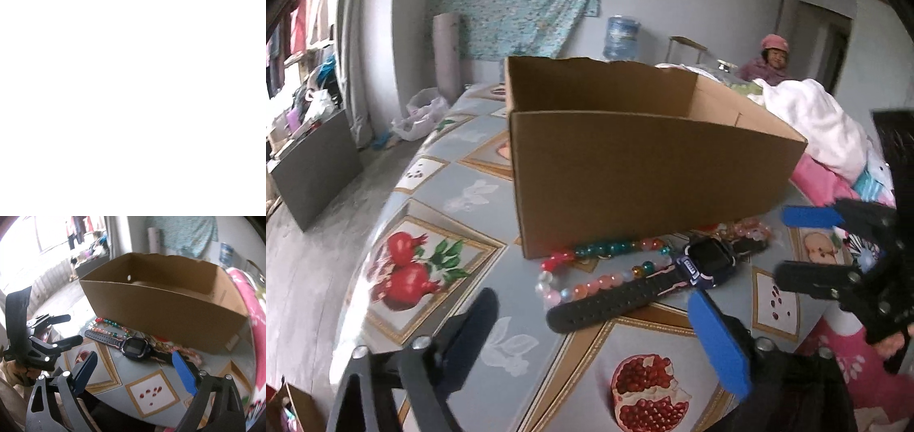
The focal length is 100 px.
### Relative to point (177, 354), how far back does point (194, 340) sit?
[A] 0.050 m
[B] 0.504 m
[C] 0.234 m
[D] 0.108 m
A

### Give me the direct distance from the watch seen at (135, 348) to point (177, 354).
[A] 0.399 m
[B] 0.187 m
[C] 0.087 m
[D] 0.854 m
C

### Work out how much farther point (62, 289) lies from the camera than point (60, 365) does.
[A] 1.334 m
[B] 2.871 m
[C] 6.181 m
A

### From where this photo was taken, how far away is the watch seen at (135, 348)?
[A] 0.174 m
[B] 0.090 m
[C] 0.335 m
A

### Could you check which is nearer to the camera, point (115, 302) or point (141, 266)?
[A] point (141, 266)
[B] point (115, 302)
B

